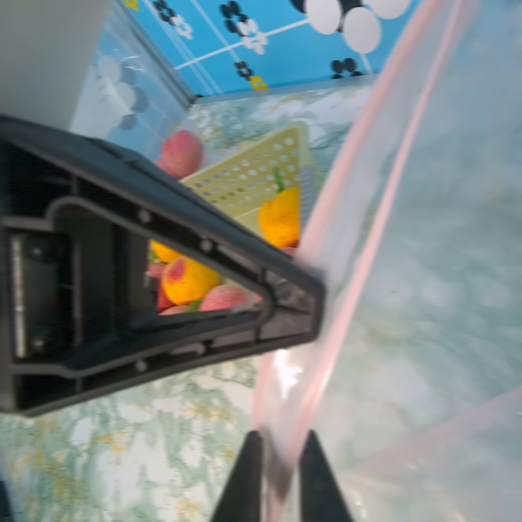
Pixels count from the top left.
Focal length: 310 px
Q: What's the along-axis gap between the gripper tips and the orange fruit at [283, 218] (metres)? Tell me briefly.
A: 0.236 m forward.
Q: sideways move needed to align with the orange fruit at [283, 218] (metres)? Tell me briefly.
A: Probably 0.010 m to the right.
